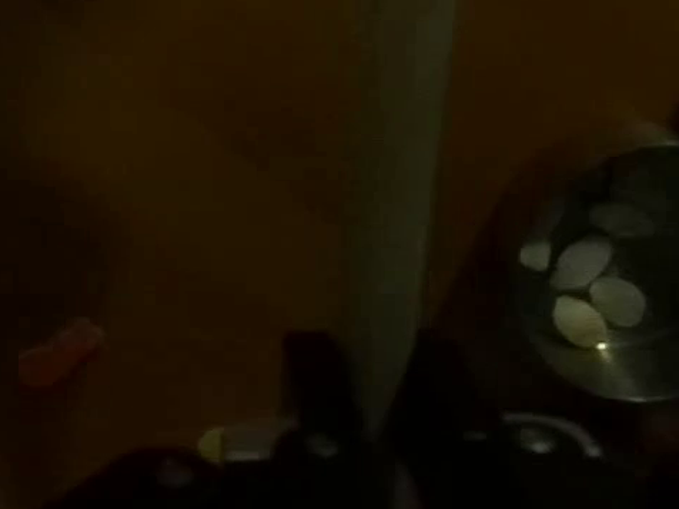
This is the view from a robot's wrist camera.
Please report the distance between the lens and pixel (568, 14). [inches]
Maybe 11.5 inches.
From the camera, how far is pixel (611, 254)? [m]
It's roughly 0.309 metres from the lens.
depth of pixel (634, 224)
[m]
Maybe 0.305 metres.
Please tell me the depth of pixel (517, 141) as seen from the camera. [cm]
Somewhere near 30.3 centimetres.
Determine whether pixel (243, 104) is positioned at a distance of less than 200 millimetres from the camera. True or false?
False.
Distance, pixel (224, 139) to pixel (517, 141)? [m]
Around 0.082 metres, point to point.
